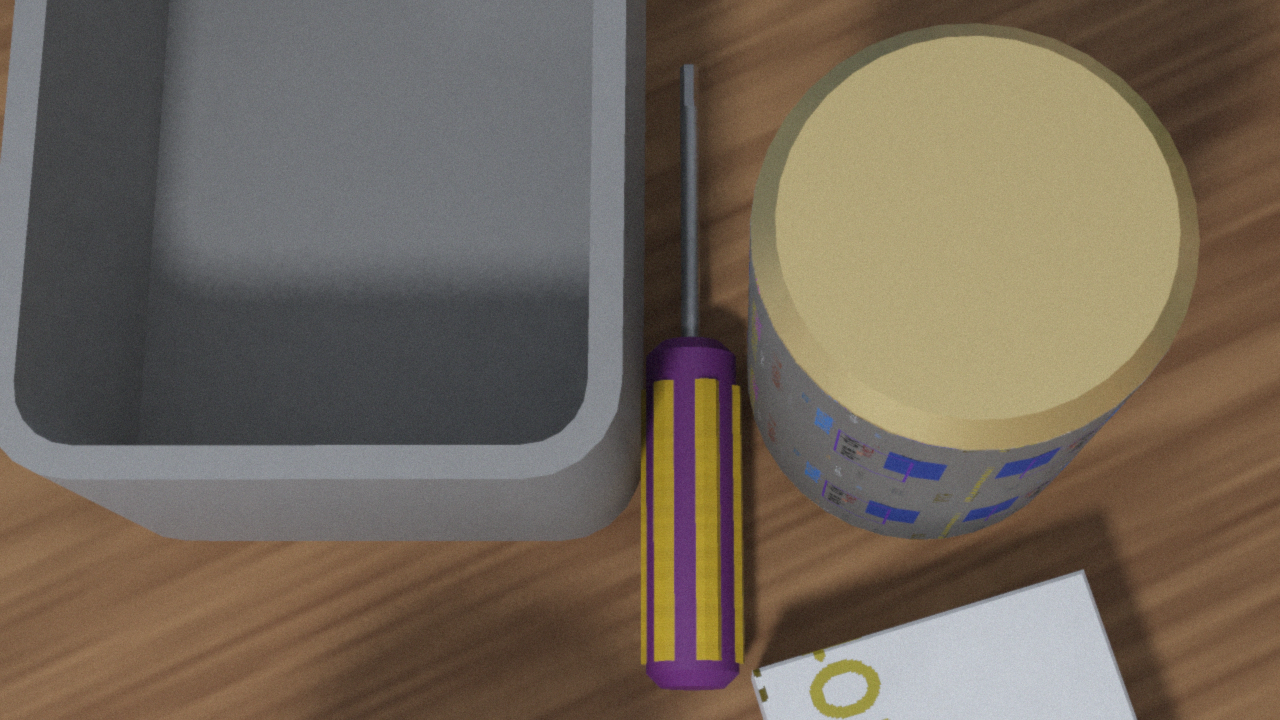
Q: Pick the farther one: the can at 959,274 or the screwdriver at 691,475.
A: screwdriver
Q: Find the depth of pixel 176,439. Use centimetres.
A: 42.2
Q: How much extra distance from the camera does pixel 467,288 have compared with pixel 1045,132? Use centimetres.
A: 11.0
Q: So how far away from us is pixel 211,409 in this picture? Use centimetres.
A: 42.3
